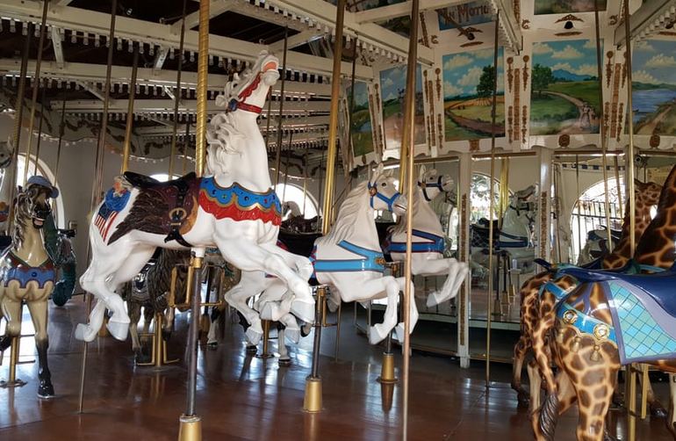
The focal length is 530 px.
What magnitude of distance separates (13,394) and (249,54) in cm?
416

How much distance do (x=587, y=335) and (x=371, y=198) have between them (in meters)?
2.30

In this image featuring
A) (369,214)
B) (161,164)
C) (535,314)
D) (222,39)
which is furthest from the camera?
(161,164)

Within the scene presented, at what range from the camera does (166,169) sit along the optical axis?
1377 centimetres

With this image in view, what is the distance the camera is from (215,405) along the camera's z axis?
157 inches

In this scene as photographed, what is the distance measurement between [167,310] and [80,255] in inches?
315

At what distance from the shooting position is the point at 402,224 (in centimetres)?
601

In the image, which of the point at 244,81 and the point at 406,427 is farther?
the point at 244,81

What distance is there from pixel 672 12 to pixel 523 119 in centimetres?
183

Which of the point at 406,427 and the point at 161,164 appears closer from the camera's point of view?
the point at 406,427

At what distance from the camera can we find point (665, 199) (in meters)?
2.95

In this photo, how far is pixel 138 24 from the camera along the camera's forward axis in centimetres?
555

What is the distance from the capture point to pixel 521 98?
6309mm

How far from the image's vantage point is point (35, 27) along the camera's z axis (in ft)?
20.6

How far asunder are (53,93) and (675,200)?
10.2m

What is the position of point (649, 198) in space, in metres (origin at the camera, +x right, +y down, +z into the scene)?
(2.23, -0.16, 3.81)

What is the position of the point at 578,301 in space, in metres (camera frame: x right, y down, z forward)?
(1.10, 0.37, 2.43)

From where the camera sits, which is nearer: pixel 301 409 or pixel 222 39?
pixel 301 409

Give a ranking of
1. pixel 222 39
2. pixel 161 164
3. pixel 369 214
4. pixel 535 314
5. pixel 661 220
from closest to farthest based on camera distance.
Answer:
pixel 661 220, pixel 535 314, pixel 369 214, pixel 222 39, pixel 161 164

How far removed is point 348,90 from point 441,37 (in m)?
1.85

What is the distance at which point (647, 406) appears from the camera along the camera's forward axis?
4.32m

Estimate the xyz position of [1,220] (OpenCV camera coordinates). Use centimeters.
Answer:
(-408, -1, 644)

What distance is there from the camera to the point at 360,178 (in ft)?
28.0
